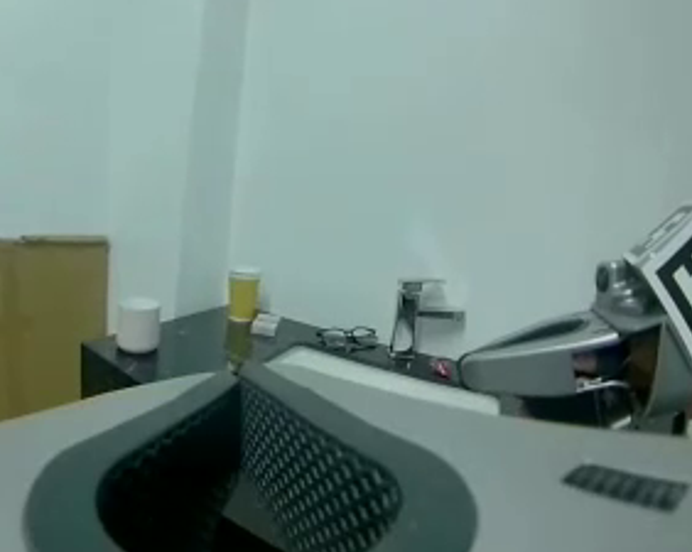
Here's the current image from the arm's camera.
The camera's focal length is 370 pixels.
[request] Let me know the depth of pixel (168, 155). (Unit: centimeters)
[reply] 86.3
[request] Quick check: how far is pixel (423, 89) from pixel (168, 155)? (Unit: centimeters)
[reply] 68.0
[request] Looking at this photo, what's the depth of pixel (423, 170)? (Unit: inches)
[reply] 34.3
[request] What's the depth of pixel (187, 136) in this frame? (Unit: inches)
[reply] 32.8
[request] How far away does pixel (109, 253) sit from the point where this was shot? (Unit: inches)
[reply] 38.8
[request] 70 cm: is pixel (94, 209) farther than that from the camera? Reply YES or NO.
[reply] YES.
